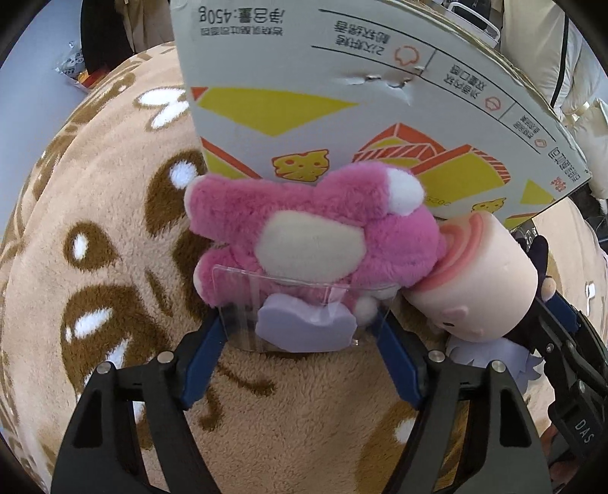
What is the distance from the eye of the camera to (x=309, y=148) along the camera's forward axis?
0.316 feet

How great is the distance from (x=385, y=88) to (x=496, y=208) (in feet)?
0.400

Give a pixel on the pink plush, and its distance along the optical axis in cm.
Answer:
[315,235], 8.6 cm

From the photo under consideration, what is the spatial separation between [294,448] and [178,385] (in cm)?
8.6

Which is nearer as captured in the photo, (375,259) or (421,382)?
(421,382)

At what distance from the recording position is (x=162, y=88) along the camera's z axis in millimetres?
162

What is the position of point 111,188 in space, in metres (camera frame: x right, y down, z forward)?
(-0.131, -0.041, 0.119)

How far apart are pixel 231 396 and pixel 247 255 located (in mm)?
81

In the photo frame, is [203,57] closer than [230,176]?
Yes

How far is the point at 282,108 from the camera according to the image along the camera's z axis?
75mm

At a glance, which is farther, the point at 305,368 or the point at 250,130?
the point at 305,368

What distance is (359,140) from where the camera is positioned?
8.8 centimetres

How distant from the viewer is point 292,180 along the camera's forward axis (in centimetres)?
12.0

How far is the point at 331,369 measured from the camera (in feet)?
0.375

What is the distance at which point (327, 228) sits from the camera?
86 mm

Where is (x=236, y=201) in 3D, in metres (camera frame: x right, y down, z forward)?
(-0.024, -0.017, 0.084)

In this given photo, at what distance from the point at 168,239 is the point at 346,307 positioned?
99 mm

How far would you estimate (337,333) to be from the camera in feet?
0.300
